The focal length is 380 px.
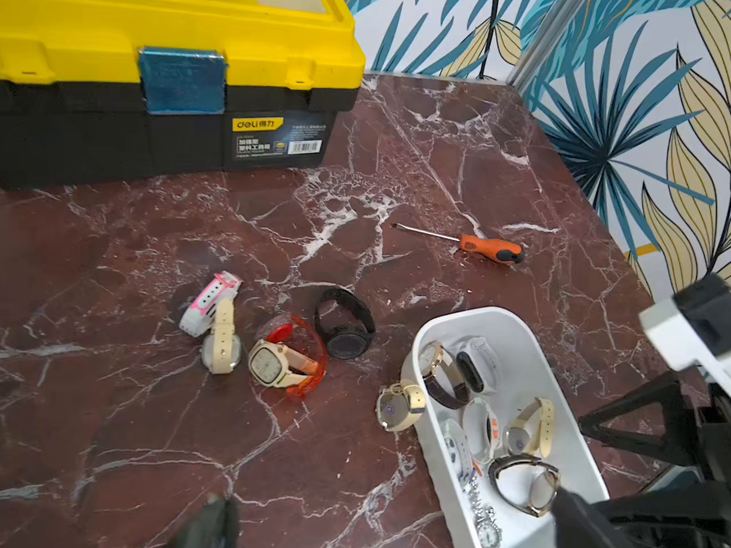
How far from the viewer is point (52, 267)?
375 millimetres

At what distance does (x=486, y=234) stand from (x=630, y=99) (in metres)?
0.389

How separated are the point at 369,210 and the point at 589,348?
371mm

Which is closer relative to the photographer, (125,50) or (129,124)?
(125,50)

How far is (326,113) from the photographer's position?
1.501 feet

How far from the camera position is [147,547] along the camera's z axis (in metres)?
0.295

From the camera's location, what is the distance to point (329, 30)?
1.261 feet

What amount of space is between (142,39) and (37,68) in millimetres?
74

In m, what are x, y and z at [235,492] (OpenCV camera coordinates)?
(-0.109, 0.175, 0.328)

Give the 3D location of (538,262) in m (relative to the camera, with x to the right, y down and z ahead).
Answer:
(0.276, -0.016, 0.590)

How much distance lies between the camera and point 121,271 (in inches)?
15.40

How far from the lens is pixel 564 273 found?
59.8 cm

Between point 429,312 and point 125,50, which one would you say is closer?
point 125,50

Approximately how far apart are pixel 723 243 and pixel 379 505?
2.150 ft

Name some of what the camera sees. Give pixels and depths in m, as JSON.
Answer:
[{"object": "storage box", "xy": [475, 315], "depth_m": 0.422}, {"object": "marble table", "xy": [23, 427], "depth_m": 0.311}]

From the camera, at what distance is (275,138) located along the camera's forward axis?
46.2 cm

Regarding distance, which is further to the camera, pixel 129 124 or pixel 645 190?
pixel 645 190

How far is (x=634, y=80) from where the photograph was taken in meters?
0.664
